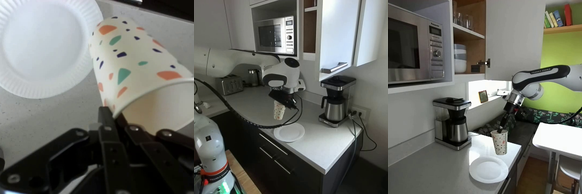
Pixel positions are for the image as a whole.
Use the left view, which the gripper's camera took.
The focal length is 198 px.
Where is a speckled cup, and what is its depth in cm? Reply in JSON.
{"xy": [132, 64], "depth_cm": 15.4}
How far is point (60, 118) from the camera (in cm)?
51.2
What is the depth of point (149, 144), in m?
0.102
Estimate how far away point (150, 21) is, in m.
0.425
